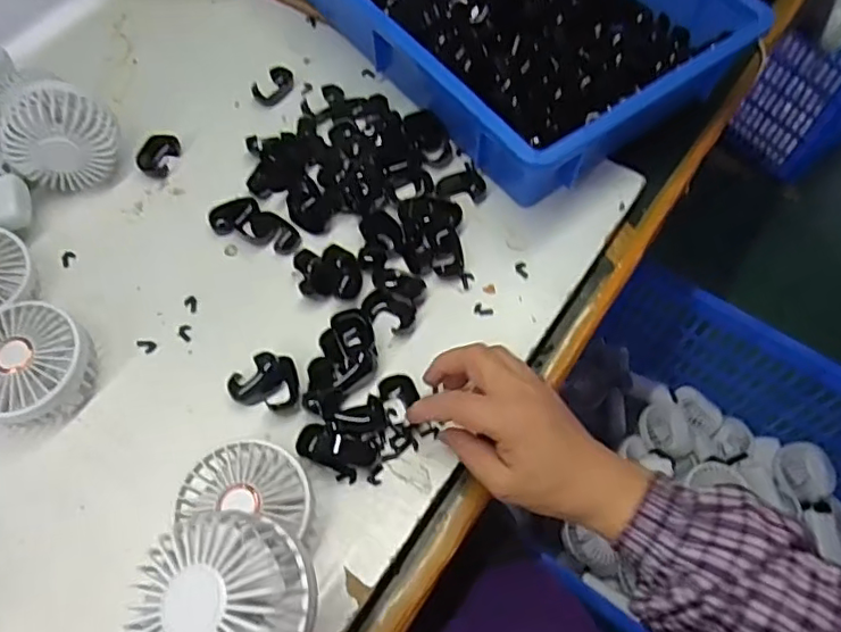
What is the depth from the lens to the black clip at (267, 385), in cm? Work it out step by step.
Edges: (227, 381), (299, 381)
Actual span across the view: about 5.3 cm
Apparent span = 299 - 227 = 72 px
Focal length: about 650 px
Distance = focal length * actual span / apparent span = 650 * 5.3 / 72 = 47.8 cm
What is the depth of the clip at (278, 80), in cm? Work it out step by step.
Edges: (256, 101), (291, 71)
Actual span across the view: about 4.4 cm
Apparent span = sqrt((291 - 256)^2 + (101 - 71)^2) = 46 px
Distance = focal length * actual span / apparent span = 650 * 4.4 / 46 = 62.2 cm
